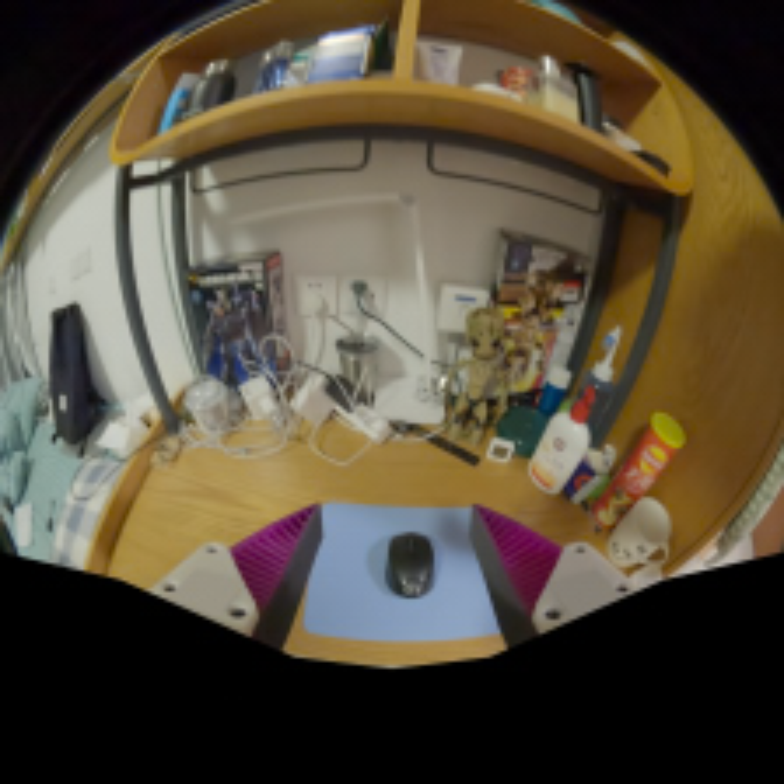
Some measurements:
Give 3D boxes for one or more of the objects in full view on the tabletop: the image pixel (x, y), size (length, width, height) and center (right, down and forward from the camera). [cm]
1. white power strip: [369, 421]; [10.3, 4.2, 4.1]; [-4.8, 6.1, 56.5] cm

